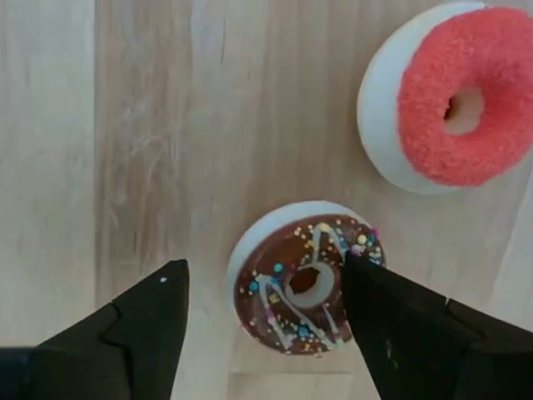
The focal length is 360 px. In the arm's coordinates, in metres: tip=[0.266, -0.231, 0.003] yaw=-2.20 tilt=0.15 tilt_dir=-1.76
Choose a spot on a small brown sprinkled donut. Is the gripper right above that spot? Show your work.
Small brown sprinkled donut: pixel (299, 291)
Where the gripper would land: (262, 266)
Gap right in the picture ≈ 0.012 m
Gap up in the picture ≈ -0.010 m
Picture right, in the arm's axes = (cos(yaw), sin(yaw)) = (cos(-2.20), sin(-2.20)) = (-0.589, -0.808)
Picture up, in the arm's axes = (-sin(yaw), cos(yaw)) = (0.808, -0.589)
Move = gap right × picture right + gap up × picture up = 0.012 × (-0.589, -0.808) + (-0.010) × (0.808, -0.589) = (-0.015, -0.004) m
Target = tip + move = (0.266, -0.231) + (-0.015, -0.004) = (0.251, -0.235) m
Distance to move = √((-0.015)² + (-0.004)²) = 0.016 m
Lined up (within 0.02 m)? 0.016 < 0.02, so yes
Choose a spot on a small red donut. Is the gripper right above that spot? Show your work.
Small red donut: pixel (459, 95)
Where the gripper would land: (262, 266)
Gap right in the picture ≈ 0.057 m
Gap up in the picture ≈ 0.050 m
Picture right, in the arm's axes = (cos(yaw), sin(yaw)) = (cos(-2.20), sin(-2.20)) = (-0.589, -0.808)
Picture up, in the arm's axes = (-sin(yaw), cos(yaw)) = (0.808, -0.589)
Move = gap right × picture right + gap up × picture up = 0.057 × (-0.589, -0.808) + 0.050 × (0.808, -0.589) = (0.007, -0.076) m
Target = tip + move = (0.266, -0.231) + (0.007, -0.076) = (0.273, -0.307) m
Distance to move = √(0.007² + (-0.076)²) = 0.076 m
Lined up (within 0.02 m)? 0.076 ≥ 0.02, so no
